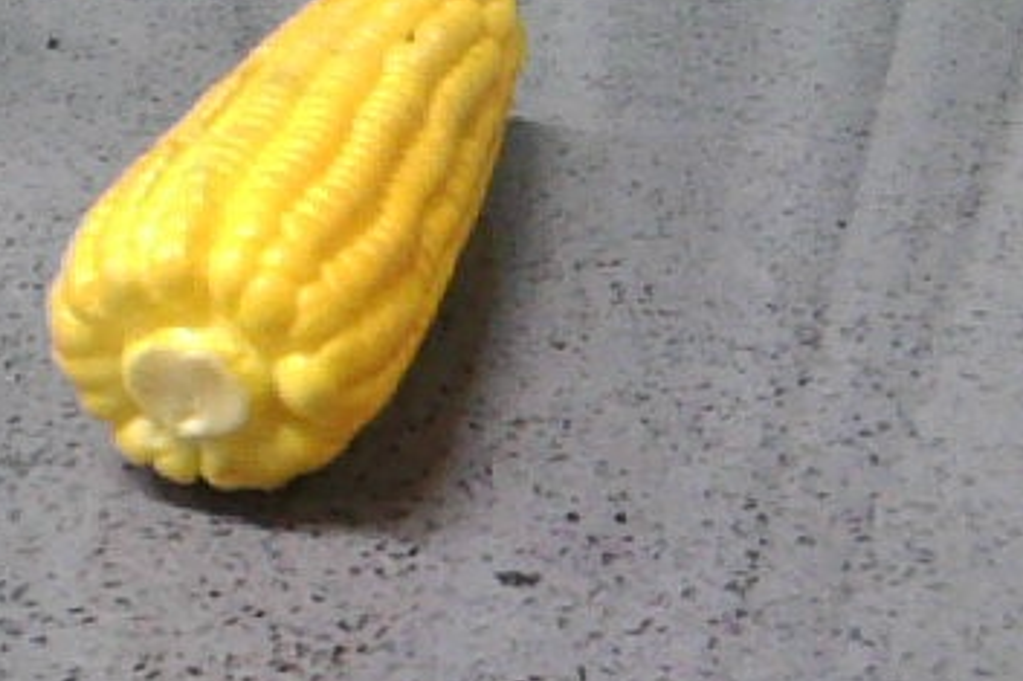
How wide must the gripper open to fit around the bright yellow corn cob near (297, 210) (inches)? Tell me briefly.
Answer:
About 2 inches, judging by the image.
